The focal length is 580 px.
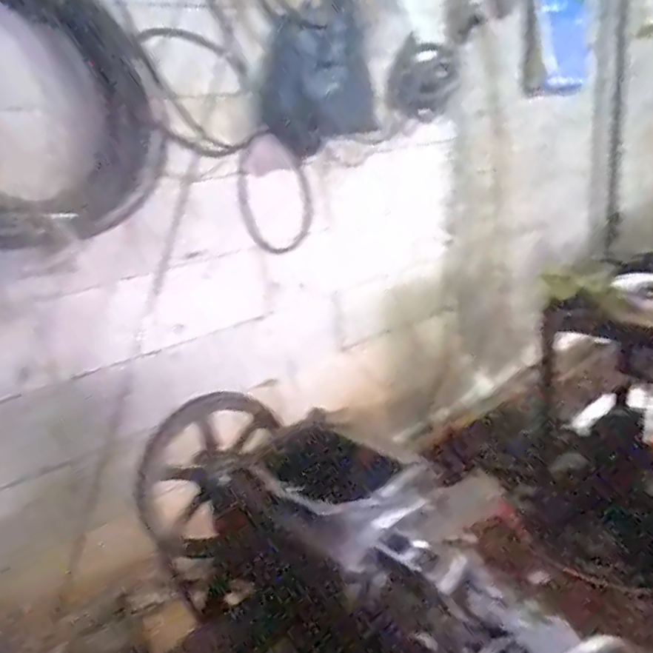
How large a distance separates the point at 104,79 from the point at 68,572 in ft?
3.884

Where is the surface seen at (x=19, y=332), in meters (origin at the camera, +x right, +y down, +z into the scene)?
(-0.684, 0.012, 1.299)

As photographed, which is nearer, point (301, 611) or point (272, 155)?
point (301, 611)

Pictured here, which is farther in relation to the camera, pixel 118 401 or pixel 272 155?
pixel 272 155

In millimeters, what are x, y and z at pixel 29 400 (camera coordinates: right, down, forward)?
(-658, 165, 1293)

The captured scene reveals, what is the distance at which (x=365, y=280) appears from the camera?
74.53 inches

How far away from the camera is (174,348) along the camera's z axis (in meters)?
1.538

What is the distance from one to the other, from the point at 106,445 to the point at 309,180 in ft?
2.851

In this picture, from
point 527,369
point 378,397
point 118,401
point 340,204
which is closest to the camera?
point 118,401

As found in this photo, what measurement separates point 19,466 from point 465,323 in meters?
1.480

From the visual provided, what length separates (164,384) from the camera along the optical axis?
1.597m

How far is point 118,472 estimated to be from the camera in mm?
1425

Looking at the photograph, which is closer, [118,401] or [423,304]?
[118,401]

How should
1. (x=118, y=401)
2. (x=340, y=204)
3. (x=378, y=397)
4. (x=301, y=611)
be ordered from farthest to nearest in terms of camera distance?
(x=378, y=397) > (x=340, y=204) > (x=118, y=401) > (x=301, y=611)

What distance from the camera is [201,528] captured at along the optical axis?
2.783 feet

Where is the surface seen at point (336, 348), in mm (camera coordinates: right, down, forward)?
(32, 70, 1866)

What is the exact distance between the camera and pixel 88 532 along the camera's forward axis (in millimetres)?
1459

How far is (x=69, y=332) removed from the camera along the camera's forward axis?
1344 millimetres

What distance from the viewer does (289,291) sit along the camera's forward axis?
1732 mm

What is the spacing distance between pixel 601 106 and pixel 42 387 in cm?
237.9

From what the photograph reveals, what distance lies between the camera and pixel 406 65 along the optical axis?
1.721m

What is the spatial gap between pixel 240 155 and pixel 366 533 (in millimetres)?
1141

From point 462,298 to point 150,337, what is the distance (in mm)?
1154
